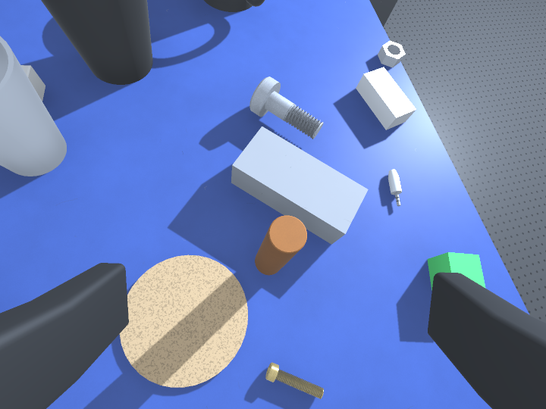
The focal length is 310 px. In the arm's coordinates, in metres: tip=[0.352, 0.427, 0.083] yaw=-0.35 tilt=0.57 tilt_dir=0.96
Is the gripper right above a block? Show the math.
Block: at (298, 185)
Where the gripper would land: (244, 316)
Offset right in the picture ≈ 0.037 m
Offset up in the picture ≈ 0.105 m
Picture right, in the arm's axes = (cos(yaw), sin(yaw)) = (cos(-0.35), sin(-0.35)) = (0.939, -0.343)
Picture up, in the arm's axes = (-sin(yaw), cos(yaw)) = (0.343, 0.939)
Move = offset right × picture right + offset up × picture up = 0.037 × (0.939, -0.343) + 0.105 × (0.343, 0.939) = (0.071, 0.086) m
Goal = tip + move = (0.352, 0.427) + (0.071, 0.086) = (0.423, 0.513) m
Length of the move = √(0.071² + 0.086²) = 0.112 m
Lined up (within 0.02 m)? 0.112 ≥ 0.02, so no
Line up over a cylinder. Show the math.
Cylinder: at (280, 244)
Where the gripper would land: (244, 316)
Offset right in the picture ≈ 0.014 m
Offset up in the picture ≈ 0.039 m
Picture right, in the arm's axes = (cos(yaw), sin(yaw)) = (cos(-0.35), sin(-0.35)) = (0.939, -0.343)
Picture up, in the arm's axes = (-sin(yaw), cos(yaw)) = (0.343, 0.939)
Move = offset right × picture right + offset up × picture up = 0.014 × (0.939, -0.343) + 0.039 × (0.343, 0.939) = (0.027, 0.032) m
Goal = tip + move = (0.352, 0.427) + (0.027, 0.032) = (0.379, 0.459) m
Length of the move = √(0.027² + 0.032²) = 0.042 m
Lined up before moving (within 0.02 m)? 0.042 ≥ 0.02, so no
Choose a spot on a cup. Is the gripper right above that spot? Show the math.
Cup: at (108, 35)
Where the gripper would land: (244, 316)
Offset right in the picture ≈ -0.129 m
Offset up in the picture ≈ 0.211 m
Picture right, in the arm's axes = (cos(yaw), sin(yaw)) = (cos(-0.35), sin(-0.35)) = (0.939, -0.343)
Picture up, in the arm's axes = (-sin(yaw), cos(yaw)) = (0.343, 0.939)
Move = offset right × picture right + offset up × picture up = -0.129 × (0.939, -0.343) + 0.211 × (0.343, 0.939) = (-0.049, 0.242) m
Goal = tip + move = (0.352, 0.427) + (-0.049, 0.242) = (0.303, 0.669) m
Length of the move = √((-0.049)² + 0.242²) = 0.247 m
Lined up (within 0.02 m)? 0.247 ≥ 0.02, so no
